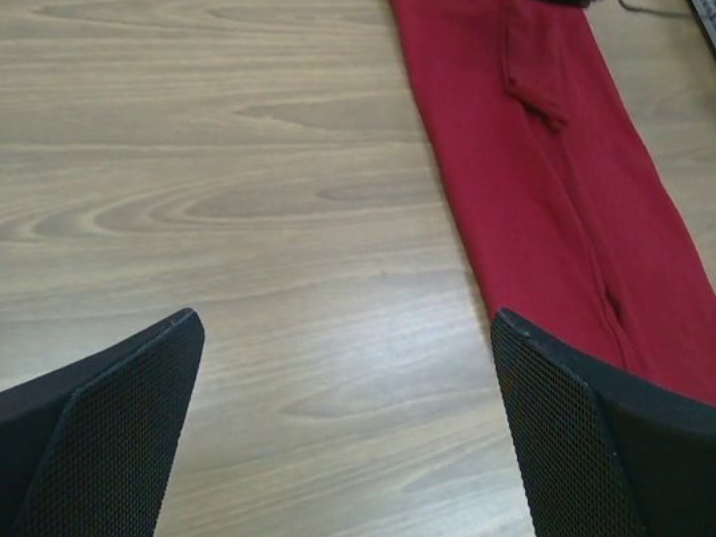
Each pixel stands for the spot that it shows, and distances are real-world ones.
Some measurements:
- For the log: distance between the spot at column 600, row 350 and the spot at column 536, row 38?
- 300 millimeters
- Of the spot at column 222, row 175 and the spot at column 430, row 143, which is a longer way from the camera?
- the spot at column 430, row 143
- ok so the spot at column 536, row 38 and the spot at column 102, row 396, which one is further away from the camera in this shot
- the spot at column 536, row 38
